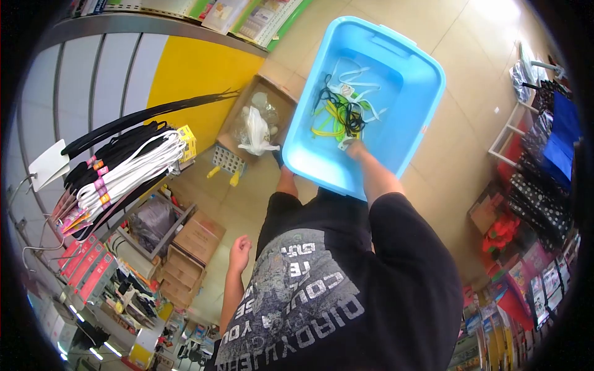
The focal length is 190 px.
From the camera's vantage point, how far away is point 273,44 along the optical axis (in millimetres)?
859

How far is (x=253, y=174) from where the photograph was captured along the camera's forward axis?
1.369m

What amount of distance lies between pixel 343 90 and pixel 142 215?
2.004 metres

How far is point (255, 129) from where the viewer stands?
1.038 meters

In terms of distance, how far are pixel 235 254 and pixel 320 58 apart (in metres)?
0.608

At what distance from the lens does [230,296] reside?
0.470 meters

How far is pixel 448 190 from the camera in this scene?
1.654 meters

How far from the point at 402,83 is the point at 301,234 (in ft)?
2.116

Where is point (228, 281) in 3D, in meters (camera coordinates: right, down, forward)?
(-0.204, 0.287, 0.491)

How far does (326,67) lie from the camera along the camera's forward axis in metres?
0.577

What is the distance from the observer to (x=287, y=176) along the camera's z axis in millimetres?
1175

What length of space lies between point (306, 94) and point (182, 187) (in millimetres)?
1734

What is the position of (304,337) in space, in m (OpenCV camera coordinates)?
(0.008, 0.170, 0.162)

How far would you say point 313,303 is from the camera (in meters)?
0.207

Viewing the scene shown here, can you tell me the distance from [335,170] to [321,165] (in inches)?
2.10

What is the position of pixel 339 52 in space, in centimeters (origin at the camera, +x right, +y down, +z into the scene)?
(15.0, -46.8, 53.5)

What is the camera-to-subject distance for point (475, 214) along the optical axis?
1.224 metres

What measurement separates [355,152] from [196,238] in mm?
1647
